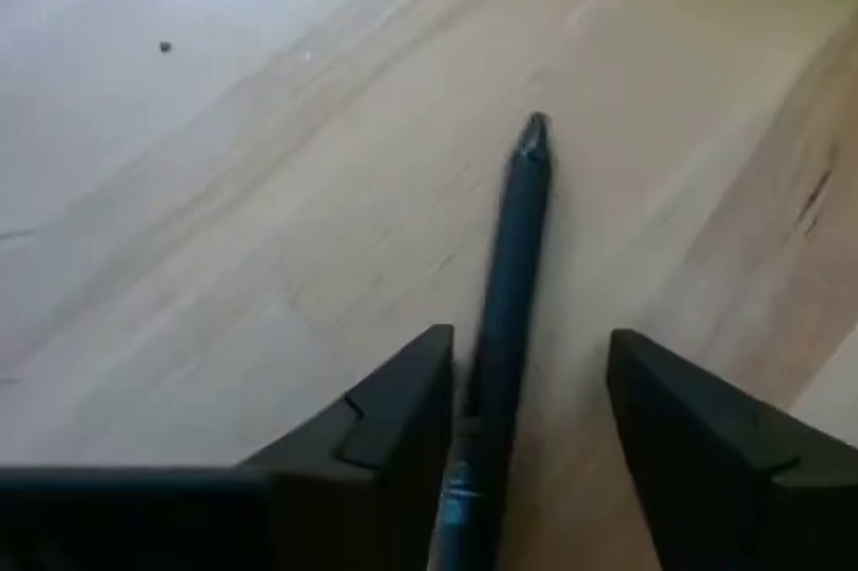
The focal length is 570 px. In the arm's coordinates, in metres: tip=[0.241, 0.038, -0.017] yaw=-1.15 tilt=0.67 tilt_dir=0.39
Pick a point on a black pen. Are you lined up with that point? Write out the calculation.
Black pen: pixel (471, 519)
Going straight down, the gripper lands at: (541, 359)
Error right in the picture ≈ -0.014 m
Error up in the picture ≈ -0.028 m
Picture right, in the arm's axes = (cos(yaw), sin(yaw)) = (cos(-1.15), sin(-1.15)) = (0.408, -0.913)
Picture up, in the arm's axes = (-sin(yaw), cos(yaw)) = (0.913, 0.408)
Move = error right * picture right + error up * picture up = -0.014 * (0.408, -0.913) + (-0.028) * (0.913, 0.408) = (-0.031, 0.001) m
New position = tip + move = (0.241, 0.038) + (-0.031, 0.001) = (0.210, 0.039) m
Distance to move = sqrt((-0.031)^2 + 0.001^2) = 0.031 m
Lined up (within 0.02 m)? 0.031 >= 0.02, so no
